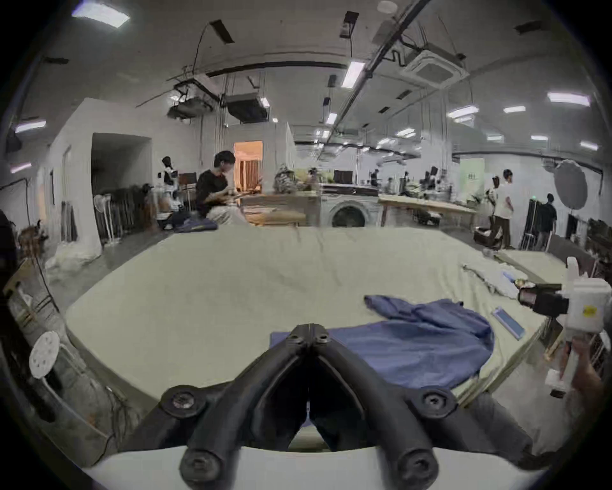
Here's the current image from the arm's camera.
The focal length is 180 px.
The camera is separated from the shirt at x=415, y=344 by 0.33 meters.
Straight-line distance, the point at x=401, y=351 to the shirt at x=415, y=344: 0.04 meters.
From the point at x=282, y=130 to the point at x=270, y=155 it is 1.04 meters.
The distance from the camera to the point at x=197, y=356 comes out to 0.28 meters.
Between the point at x=407, y=119 and the point at x=221, y=211, the lens is nearest to the point at x=221, y=211.
